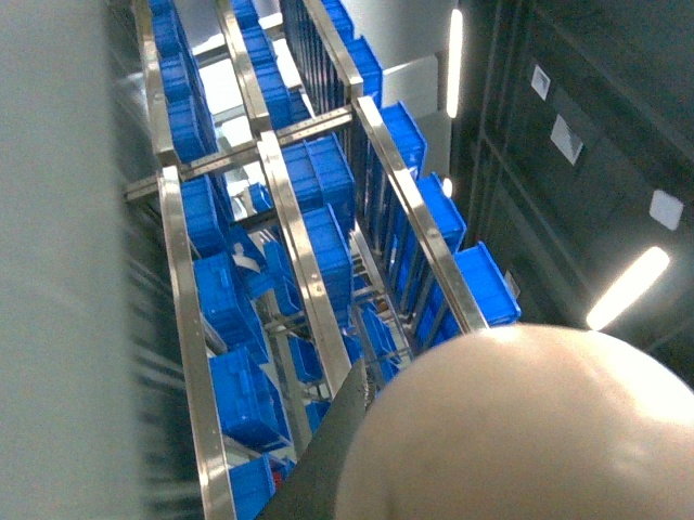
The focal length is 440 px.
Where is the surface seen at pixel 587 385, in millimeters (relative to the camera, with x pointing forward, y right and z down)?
(69, 37, 18)

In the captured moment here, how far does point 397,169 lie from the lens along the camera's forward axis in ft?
6.890

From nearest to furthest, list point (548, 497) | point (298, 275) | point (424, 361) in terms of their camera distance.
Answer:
point (548, 497) < point (424, 361) < point (298, 275)

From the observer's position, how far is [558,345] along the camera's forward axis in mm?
77

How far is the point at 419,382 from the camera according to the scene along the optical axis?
3.14 inches

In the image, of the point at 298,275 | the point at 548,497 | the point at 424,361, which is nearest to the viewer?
the point at 548,497

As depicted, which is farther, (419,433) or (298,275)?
(298,275)

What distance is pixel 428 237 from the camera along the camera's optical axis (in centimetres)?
191.6

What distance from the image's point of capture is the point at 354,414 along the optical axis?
9.4 centimetres

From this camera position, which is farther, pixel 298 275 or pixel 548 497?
pixel 298 275

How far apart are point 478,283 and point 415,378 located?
1819mm

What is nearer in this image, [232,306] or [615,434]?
[615,434]

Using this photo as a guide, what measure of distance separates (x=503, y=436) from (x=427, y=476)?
0.51 inches

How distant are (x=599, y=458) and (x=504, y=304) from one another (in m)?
1.822

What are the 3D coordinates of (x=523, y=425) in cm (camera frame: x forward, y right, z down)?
(6.6, 2.5, 2.3)

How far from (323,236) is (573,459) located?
1.949 meters

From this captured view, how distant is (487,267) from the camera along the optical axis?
1.826m

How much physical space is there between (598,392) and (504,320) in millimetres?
1675

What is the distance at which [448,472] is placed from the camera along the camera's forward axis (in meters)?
0.065

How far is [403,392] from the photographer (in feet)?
0.263

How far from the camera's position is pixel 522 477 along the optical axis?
6.1 cm

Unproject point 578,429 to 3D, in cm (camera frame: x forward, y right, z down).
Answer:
(6.4, 3.3, 2.3)

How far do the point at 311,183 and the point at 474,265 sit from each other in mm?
890
